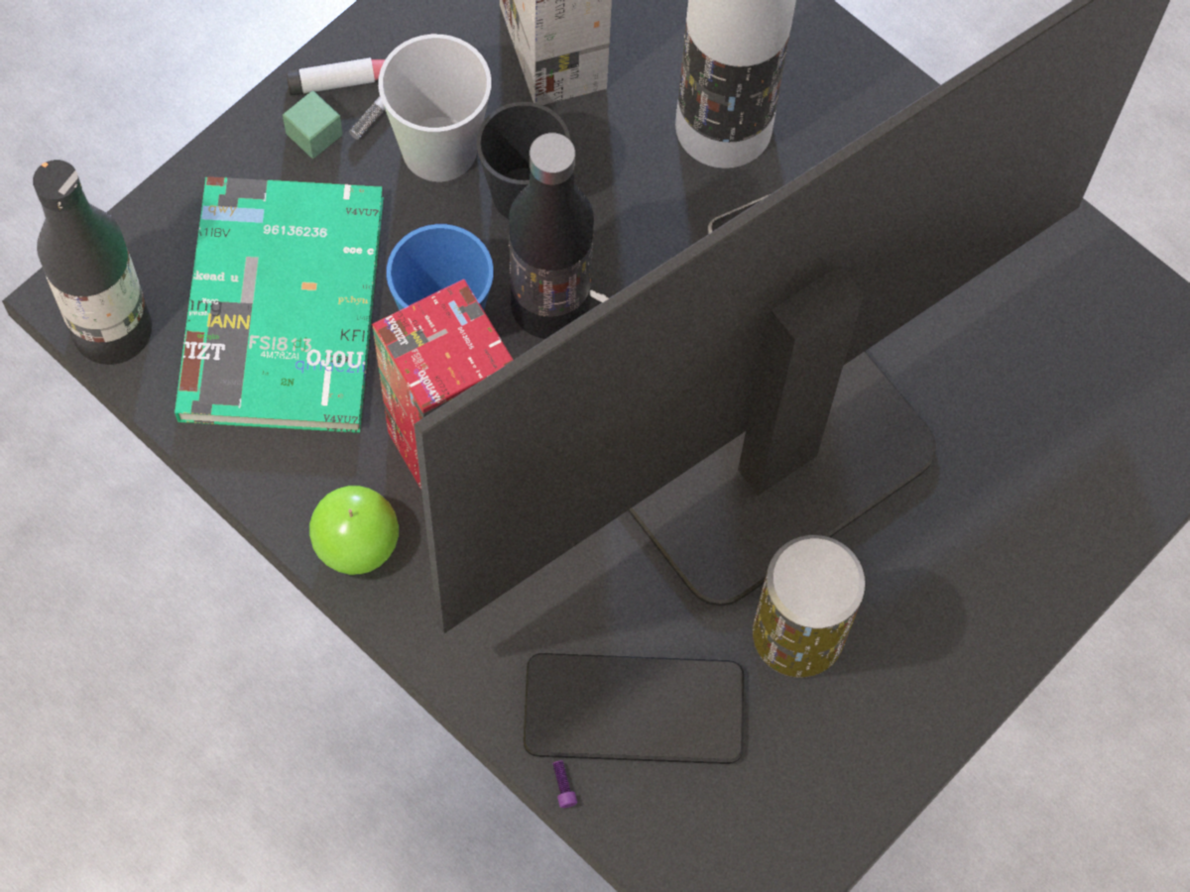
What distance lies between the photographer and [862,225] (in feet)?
4.902

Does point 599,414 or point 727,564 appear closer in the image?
point 599,414

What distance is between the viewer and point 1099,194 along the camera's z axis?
9.432 feet

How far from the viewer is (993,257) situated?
173.7 cm

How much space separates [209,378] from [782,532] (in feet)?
1.432

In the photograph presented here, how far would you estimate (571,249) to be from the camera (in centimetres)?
168.1

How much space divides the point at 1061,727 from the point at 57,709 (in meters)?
1.094

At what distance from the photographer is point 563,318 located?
5.834ft

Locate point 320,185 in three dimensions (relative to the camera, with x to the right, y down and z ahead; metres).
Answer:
(-0.210, -0.199, 1.833)

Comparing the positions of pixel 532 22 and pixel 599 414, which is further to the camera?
pixel 532 22

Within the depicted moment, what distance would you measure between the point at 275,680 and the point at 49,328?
2.919 feet

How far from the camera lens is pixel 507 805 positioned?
257.3 cm

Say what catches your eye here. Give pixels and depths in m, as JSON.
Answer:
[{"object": "bottle", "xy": [550, 242], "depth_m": 1.671}, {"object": "phone", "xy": [634, 709], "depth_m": 1.690}]

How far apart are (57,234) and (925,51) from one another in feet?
5.125

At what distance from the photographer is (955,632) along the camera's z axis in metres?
1.726

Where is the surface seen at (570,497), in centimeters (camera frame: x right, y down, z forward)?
(-1.6, 3.3, 156.7)

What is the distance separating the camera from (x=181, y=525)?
268.6 cm

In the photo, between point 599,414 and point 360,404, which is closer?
point 599,414
